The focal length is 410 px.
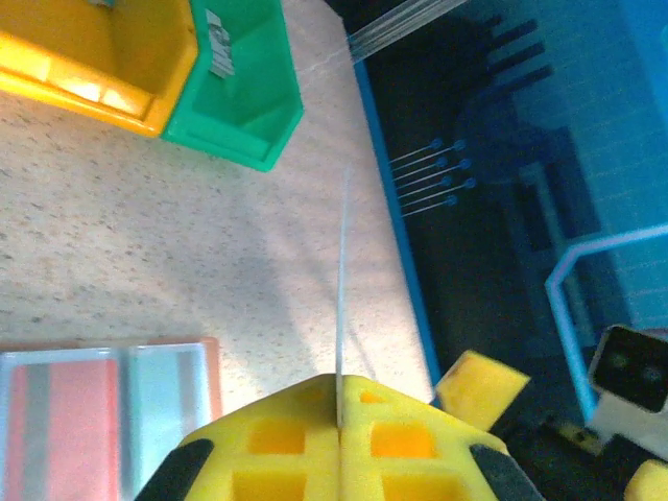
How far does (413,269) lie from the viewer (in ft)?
2.460

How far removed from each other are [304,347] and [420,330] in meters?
0.342

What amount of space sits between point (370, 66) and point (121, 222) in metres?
0.683

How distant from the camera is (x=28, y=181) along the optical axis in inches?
9.26

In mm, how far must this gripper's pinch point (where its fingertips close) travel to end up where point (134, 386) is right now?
201

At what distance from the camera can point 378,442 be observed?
70 mm

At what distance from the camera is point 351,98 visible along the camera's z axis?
699 millimetres

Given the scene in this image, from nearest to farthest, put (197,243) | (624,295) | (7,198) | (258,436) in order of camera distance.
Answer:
(258,436), (7,198), (197,243), (624,295)

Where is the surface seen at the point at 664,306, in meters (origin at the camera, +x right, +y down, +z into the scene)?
(0.468, 0.080, 0.570)

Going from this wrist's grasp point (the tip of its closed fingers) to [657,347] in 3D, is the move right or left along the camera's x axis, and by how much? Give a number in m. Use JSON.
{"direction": "right", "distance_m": 0.182}

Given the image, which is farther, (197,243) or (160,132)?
(197,243)

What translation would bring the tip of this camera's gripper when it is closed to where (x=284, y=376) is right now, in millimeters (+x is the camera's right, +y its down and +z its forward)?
(-47, 82, 281)

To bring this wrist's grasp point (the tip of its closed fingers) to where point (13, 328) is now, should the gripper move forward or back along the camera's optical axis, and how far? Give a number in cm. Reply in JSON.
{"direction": "forward", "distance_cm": 11.7}

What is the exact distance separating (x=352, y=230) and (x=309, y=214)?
0.102 metres

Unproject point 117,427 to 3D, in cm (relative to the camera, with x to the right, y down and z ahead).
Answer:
(-12.4, 10.1, 23.0)

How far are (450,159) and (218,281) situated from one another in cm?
53.4

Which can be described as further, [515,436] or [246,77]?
[246,77]

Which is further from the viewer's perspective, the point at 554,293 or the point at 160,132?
the point at 554,293

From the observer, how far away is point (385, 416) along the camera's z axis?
0.233ft

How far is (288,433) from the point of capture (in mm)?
71

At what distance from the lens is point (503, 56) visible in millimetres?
692

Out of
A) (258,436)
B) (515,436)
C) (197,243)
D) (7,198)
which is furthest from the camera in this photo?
(197,243)

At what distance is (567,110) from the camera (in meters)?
0.640

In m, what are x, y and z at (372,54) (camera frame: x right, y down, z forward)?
(0.077, -0.396, 0.821)

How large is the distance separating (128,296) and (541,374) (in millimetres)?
623

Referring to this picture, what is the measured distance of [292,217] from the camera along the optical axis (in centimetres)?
45.3

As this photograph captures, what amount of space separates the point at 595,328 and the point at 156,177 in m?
0.636
